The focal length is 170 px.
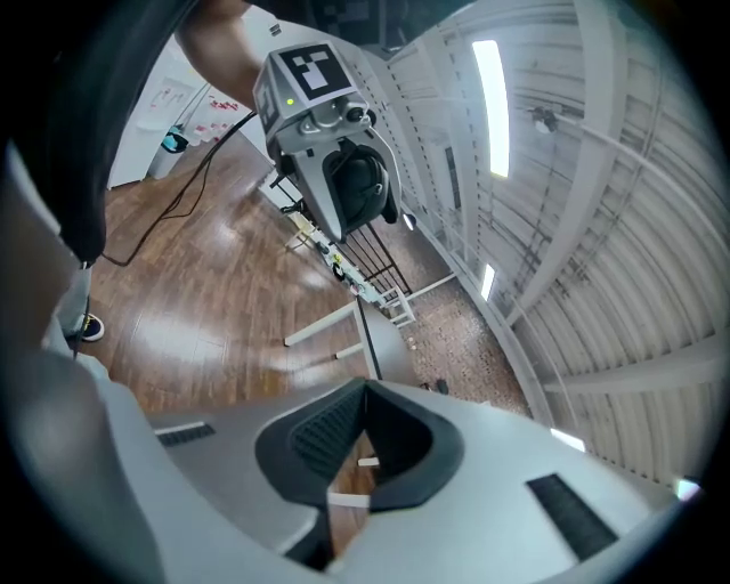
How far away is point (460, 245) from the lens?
13.254 feet

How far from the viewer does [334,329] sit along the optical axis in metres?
1.93

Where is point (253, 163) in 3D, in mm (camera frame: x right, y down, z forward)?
(-1587, -1789, 1868)

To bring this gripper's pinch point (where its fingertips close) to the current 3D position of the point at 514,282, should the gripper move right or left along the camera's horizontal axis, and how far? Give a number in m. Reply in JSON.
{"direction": "right", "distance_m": 2.765}

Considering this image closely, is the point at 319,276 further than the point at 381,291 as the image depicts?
No

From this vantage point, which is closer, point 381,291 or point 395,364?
point 395,364

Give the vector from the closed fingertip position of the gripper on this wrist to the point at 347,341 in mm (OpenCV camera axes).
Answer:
(-217, 584, 1944)

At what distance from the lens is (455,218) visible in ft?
11.90

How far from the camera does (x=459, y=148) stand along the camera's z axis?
1.79 metres

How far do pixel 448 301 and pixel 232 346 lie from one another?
446.5 centimetres

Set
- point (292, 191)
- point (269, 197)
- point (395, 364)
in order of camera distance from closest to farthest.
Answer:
point (395, 364) < point (269, 197) < point (292, 191)

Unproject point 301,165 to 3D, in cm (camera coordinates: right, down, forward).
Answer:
(-5.8, -11.3, 13.3)

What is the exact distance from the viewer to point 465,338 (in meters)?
3.66

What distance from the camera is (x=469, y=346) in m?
3.54

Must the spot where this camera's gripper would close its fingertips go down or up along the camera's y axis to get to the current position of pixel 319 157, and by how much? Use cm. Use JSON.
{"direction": "up", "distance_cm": 17.9}

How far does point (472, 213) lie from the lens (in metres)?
2.71

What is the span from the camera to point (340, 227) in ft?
0.52

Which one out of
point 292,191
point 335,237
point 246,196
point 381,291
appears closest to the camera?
point 335,237

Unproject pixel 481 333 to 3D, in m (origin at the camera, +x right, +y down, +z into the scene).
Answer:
(2.719, 1.032, 3.530)

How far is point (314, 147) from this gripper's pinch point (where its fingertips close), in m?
0.20

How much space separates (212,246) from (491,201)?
11.287 ft

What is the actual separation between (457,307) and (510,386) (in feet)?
7.25

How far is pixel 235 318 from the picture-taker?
911 millimetres

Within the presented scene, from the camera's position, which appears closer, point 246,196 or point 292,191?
point 246,196

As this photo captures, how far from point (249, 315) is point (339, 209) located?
46.11 inches

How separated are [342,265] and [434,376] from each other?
322.1cm

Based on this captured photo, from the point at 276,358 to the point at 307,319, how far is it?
21.84 inches
